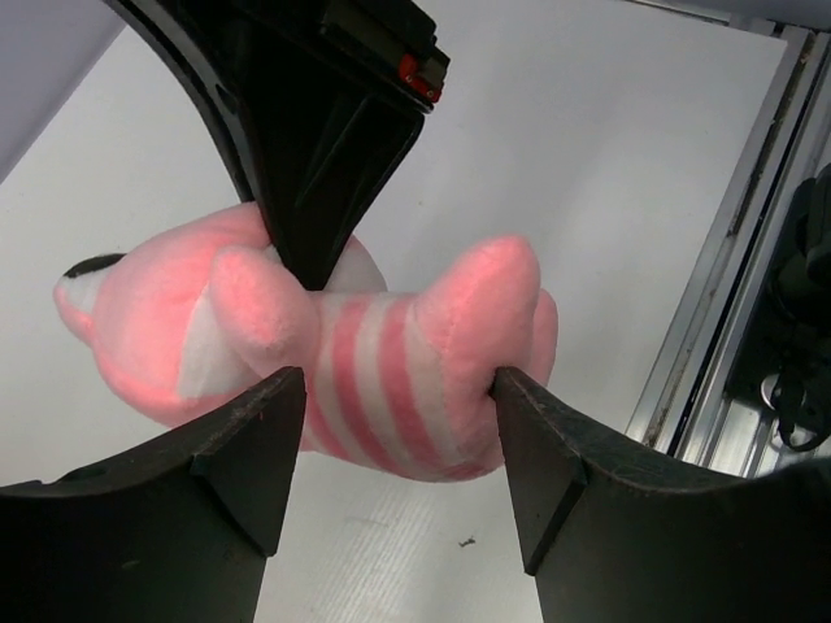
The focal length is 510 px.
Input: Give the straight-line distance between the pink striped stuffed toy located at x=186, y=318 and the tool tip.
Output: About 6.4 cm.
